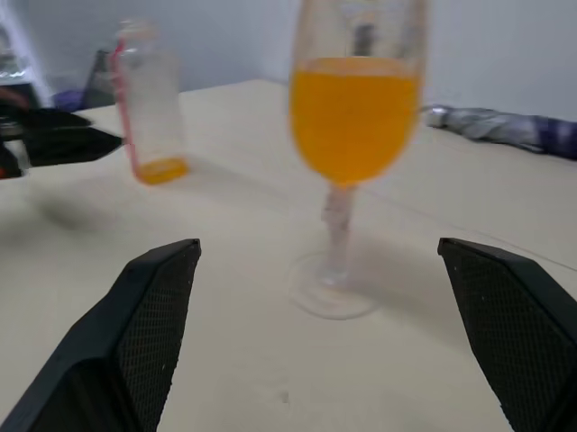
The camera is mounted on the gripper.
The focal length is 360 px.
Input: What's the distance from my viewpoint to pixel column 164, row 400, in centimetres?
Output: roughly 7.4 cm
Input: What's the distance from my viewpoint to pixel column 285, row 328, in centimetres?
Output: roughly 22.4 cm
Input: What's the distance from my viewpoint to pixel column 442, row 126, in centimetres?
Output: roughly 58.6 cm
